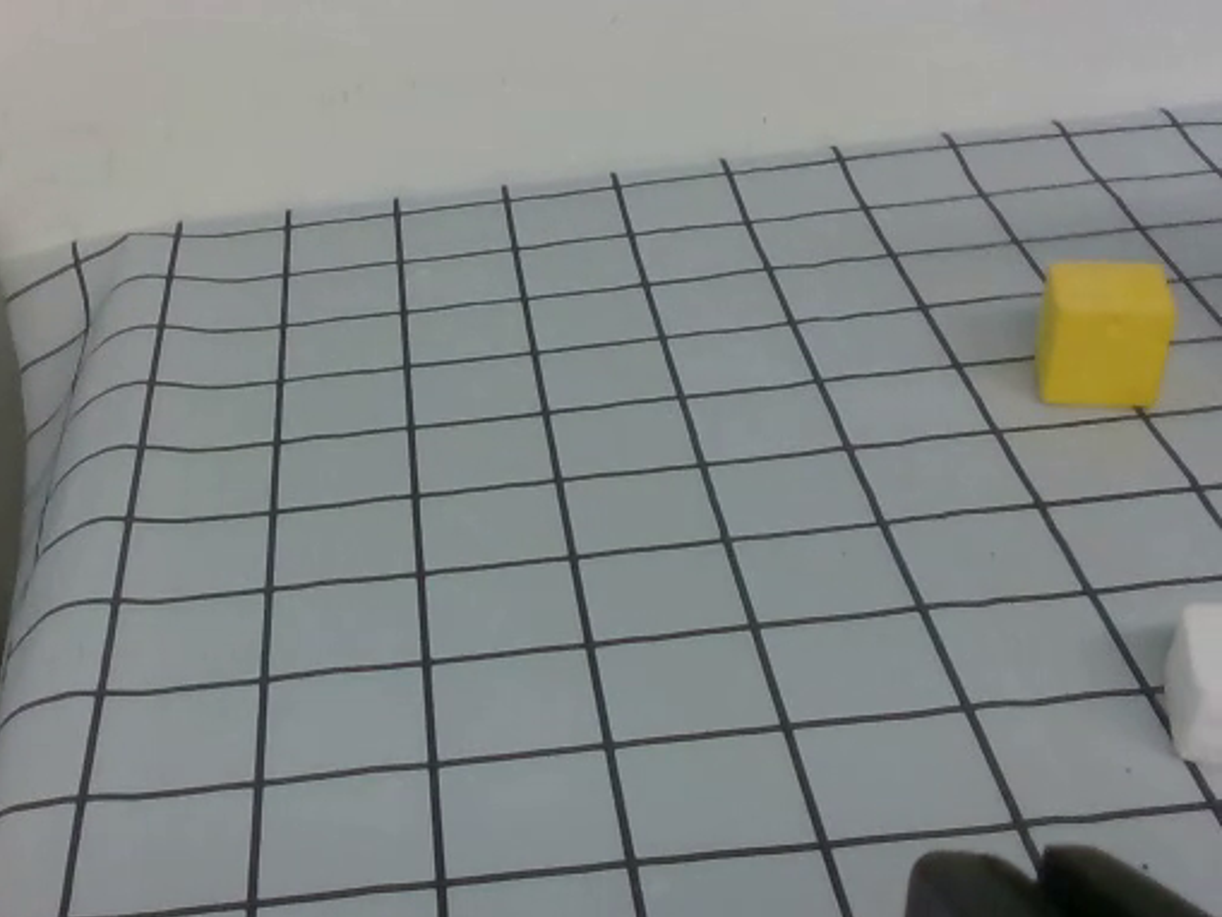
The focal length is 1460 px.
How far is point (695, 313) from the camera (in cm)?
58.4
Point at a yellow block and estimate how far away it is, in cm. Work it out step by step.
Position in the image: (1107, 313)
Opposite edges: (1106, 262), (1106, 404)
Size in pixels = 404 − 262 = 142 px
True size ≈ 4.9 cm
Distance from the camera = focal length × true size / size in pixels = 1460 × 4.9 / 142 = 50.4 cm
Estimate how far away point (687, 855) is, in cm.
38.0
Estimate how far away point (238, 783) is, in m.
0.412
